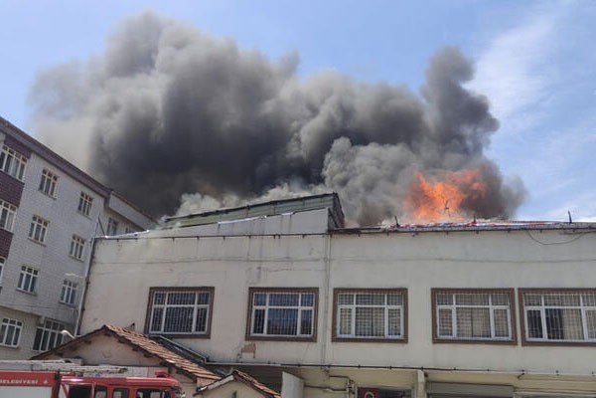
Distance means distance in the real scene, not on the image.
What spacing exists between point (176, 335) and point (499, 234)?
34.1ft

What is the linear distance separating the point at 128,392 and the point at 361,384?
8.42 meters

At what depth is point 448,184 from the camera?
36.1 m

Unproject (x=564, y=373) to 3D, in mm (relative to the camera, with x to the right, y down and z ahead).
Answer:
(7163, 4682, 15539)

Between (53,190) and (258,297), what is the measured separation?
49.2 feet

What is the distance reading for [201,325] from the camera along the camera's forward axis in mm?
18219

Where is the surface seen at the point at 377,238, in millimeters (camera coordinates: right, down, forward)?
(2488, 1221, 18000)

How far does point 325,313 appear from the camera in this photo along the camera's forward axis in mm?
17516

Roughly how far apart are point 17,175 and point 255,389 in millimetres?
16937

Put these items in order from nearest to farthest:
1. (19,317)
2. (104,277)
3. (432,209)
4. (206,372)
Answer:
1. (206,372)
2. (104,277)
3. (19,317)
4. (432,209)

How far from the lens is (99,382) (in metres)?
10.6

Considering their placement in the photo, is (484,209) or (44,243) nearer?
(44,243)

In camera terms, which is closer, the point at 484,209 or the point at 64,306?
the point at 64,306

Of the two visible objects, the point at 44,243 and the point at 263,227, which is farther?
the point at 44,243

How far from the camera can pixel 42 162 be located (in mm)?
27234

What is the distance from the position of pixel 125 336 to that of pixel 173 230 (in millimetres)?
4774

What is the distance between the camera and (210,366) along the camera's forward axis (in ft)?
57.4

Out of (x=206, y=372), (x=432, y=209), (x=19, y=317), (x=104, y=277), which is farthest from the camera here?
(x=432, y=209)

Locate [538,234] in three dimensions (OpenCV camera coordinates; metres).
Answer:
(7.05, 1.03, 16.94)

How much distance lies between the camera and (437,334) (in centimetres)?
1662

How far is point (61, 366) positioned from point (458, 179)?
3081 cm

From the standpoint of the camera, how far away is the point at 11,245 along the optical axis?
82.8 ft

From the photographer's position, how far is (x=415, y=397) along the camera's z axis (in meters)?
16.6
